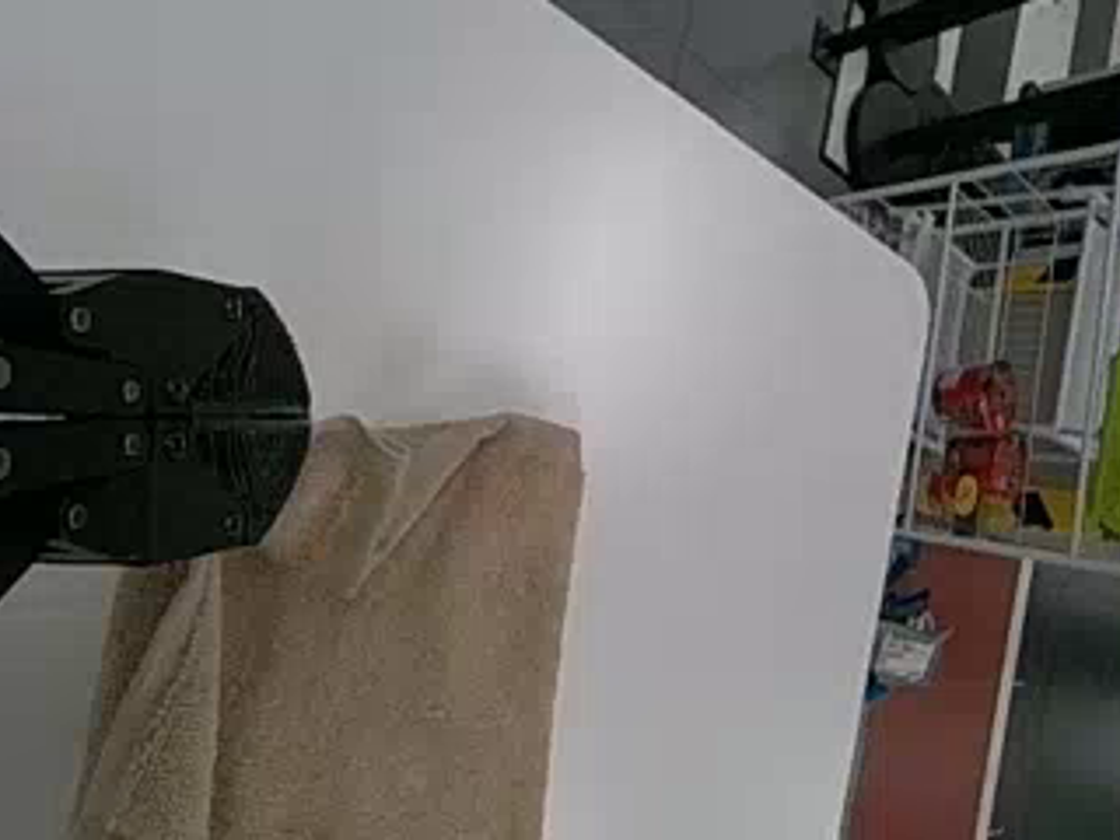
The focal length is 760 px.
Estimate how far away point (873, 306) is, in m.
0.517
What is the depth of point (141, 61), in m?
0.250
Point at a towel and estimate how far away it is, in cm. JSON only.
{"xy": [323, 708], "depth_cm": 29.5}
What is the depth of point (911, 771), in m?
2.239
